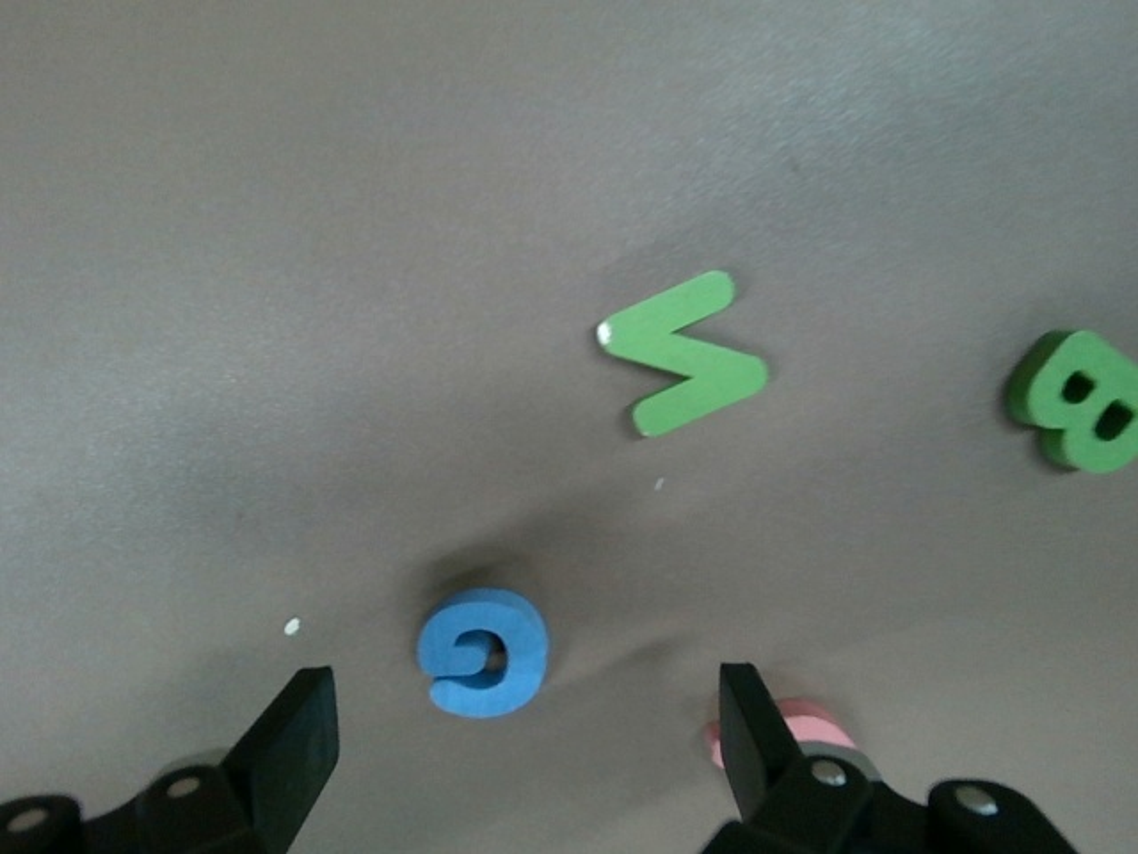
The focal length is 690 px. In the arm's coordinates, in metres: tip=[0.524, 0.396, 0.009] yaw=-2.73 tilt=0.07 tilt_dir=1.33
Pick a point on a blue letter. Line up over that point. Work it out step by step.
Blue letter: pixel (484, 650)
Spot straight below the gripper: (529, 670)
Gap right in the image ≈ -0.011 m
Gap up in the image ≈ 0.005 m
Image right, in the arm's axes = (cos(yaw), sin(yaw)) = (cos(-2.73), sin(-2.73)) = (-0.916, -0.400)
Image up, in the arm's axes = (-sin(yaw), cos(yaw)) = (0.400, -0.916)
Move = gap right × image right + gap up × image up = -0.011 × (-0.916, -0.400) + 0.005 × (0.400, -0.916) = (0.012, 0.000) m
Target = tip + move = (0.524, 0.396) + (0.012, 0.000) = (0.536, 0.396) m
Length of the move = √(0.012² + 0.000²) = 0.012 m
Lined up already (within 0.02 m)? 0.012 < 0.02, so yes
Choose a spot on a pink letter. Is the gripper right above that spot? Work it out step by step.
Pink letter: pixel (824, 732)
Spot straight below the gripper: (529, 670)
Gap right in the image ≈ 0.073 m
Gap up in the image ≈ -0.016 m
Image right, in the arm's axes = (cos(yaw), sin(yaw)) = (cos(-2.73), sin(-2.73)) = (-0.916, -0.400)
Image up, in the arm's axes = (-sin(yaw), cos(yaw)) = (0.400, -0.916)
Move = gap right × image right + gap up × image up = 0.073 × (-0.916, -0.400) + (-0.016) × (0.400, -0.916) = (-0.073, -0.015) m
Target = tip + move = (0.524, 0.396) + (-0.073, -0.015) = (0.451, 0.381) m
Length of the move = √((-0.073)² + (-0.015)²) = 0.075 m
Lined up (within 0.02 m)? 0.075 ≥ 0.02, so no
